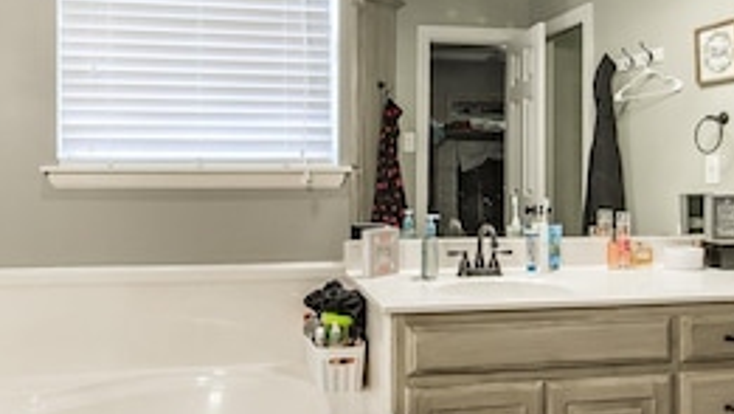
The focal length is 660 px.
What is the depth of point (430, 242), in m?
2.162
